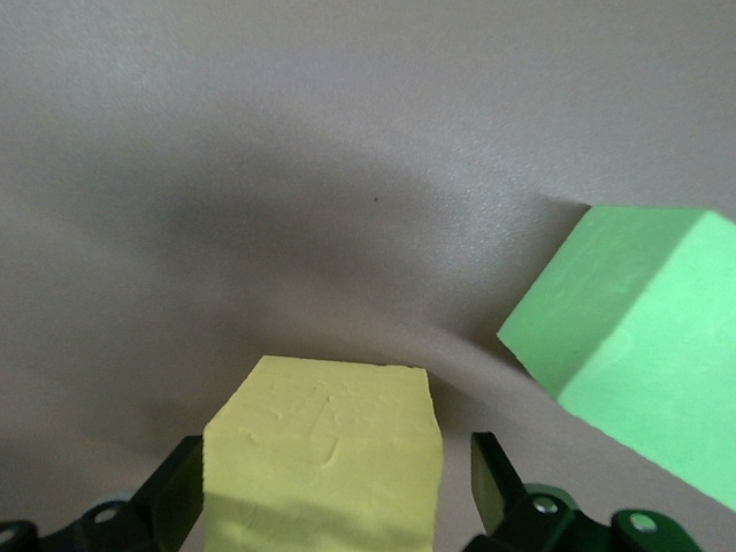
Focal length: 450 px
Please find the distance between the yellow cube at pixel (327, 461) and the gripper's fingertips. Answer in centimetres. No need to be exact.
5 centimetres
